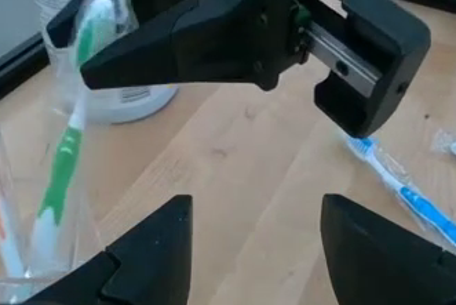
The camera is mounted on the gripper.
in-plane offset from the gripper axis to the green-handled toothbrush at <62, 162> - 84 millimetres left; 32 millimetres down
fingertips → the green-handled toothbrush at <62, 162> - 135 millimetres
